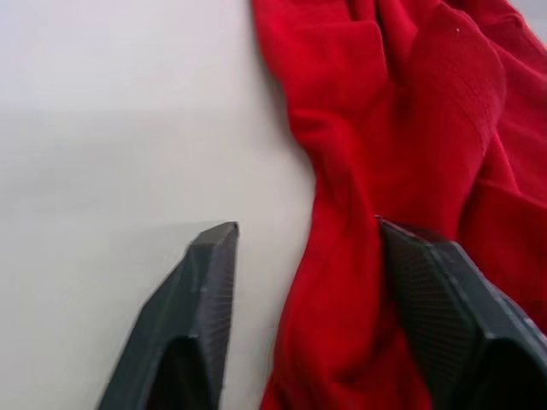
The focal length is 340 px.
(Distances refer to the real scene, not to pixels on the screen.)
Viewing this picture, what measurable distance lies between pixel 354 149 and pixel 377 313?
5.1cm

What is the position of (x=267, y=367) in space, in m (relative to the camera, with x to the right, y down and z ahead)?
(-0.002, 0.043, 0.088)

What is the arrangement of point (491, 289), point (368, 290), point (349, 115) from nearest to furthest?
point (491, 289), point (368, 290), point (349, 115)

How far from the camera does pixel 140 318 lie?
61mm

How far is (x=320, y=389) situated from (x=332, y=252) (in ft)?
0.111

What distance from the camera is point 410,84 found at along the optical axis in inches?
4.38

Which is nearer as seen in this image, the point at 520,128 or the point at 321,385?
the point at 321,385

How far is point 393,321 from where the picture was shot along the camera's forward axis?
3.30 inches

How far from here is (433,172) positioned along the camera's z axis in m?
0.093

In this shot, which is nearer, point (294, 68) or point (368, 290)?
point (368, 290)

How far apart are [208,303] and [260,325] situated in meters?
0.035

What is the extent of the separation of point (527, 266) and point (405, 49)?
8.6 cm

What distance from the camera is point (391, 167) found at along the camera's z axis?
104 mm

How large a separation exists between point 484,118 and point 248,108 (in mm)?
80

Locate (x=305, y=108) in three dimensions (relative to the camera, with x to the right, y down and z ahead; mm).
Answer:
(11, -32, 113)

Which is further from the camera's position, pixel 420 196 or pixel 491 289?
pixel 420 196

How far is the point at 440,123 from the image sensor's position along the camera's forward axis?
0.315ft

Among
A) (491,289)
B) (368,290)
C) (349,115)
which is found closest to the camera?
(491,289)

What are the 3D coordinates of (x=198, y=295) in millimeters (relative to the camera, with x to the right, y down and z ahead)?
(-14, 17, 63)

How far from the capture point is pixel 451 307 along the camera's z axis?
6.2cm

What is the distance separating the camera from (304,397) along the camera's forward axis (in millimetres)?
76

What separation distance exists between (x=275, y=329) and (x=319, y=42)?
0.100 meters

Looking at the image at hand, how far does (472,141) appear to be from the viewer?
9.3 centimetres
